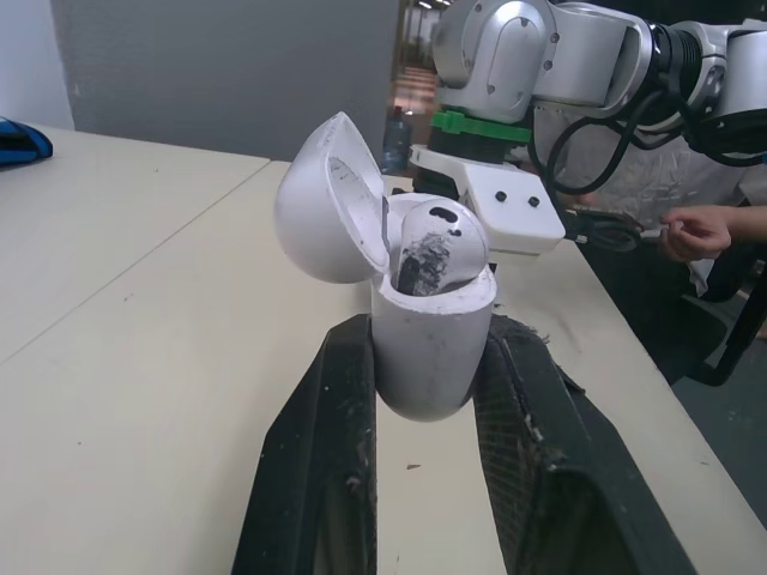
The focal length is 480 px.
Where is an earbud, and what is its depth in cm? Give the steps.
Pixel: (444, 252)
Edges: (440, 293), (448, 199)
Span in pixels = sqrt((448 - 440)^2 + (293 - 199)^2) = 94 px
True span ≈ 1.5 cm
Depth = focal length * true span / span in pixels = 480 * 1.5 / 94 = 7.7 cm
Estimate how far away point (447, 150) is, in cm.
27.6
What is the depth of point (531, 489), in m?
0.062
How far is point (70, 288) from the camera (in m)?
0.316
